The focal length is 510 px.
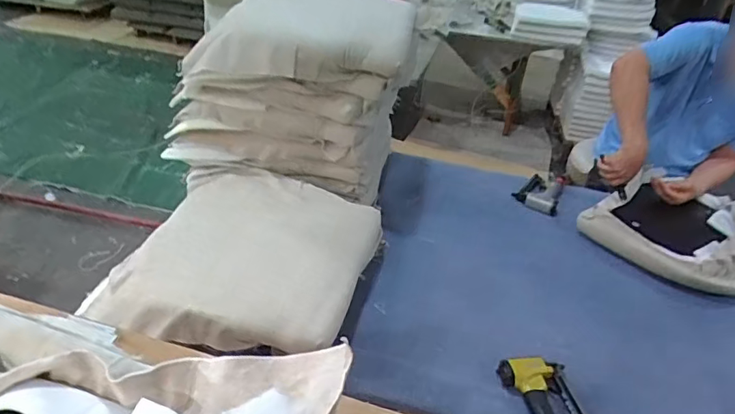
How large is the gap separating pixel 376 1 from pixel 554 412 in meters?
1.315

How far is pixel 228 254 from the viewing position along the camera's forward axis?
3.711ft

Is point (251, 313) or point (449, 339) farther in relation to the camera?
point (449, 339)

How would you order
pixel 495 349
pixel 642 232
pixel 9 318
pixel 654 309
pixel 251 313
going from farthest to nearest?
1. pixel 642 232
2. pixel 654 309
3. pixel 495 349
4. pixel 251 313
5. pixel 9 318

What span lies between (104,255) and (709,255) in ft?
8.165

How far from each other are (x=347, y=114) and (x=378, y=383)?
0.686 m

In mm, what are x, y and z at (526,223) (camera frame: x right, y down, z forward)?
(480, 51, 1533)

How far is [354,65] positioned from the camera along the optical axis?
1364mm

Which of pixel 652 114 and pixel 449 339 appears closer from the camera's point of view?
pixel 449 339

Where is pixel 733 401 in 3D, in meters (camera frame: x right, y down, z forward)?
(0.779, 0.414, 1.080)

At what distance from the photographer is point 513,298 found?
1282mm

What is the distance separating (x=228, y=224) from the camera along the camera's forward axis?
1208mm

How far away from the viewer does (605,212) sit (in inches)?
59.57

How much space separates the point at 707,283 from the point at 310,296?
1.035 metres

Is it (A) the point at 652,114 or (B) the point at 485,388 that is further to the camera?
(A) the point at 652,114

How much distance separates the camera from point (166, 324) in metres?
1.003

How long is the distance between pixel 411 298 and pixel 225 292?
451mm

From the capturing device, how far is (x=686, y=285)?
133.7 centimetres

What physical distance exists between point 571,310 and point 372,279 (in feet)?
1.632

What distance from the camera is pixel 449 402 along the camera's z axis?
3.350 ft

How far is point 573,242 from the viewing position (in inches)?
57.93

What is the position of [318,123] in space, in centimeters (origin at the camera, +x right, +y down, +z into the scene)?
(-13.4, -22.9, 138.8)

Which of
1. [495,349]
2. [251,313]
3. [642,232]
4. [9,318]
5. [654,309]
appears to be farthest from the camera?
[642,232]
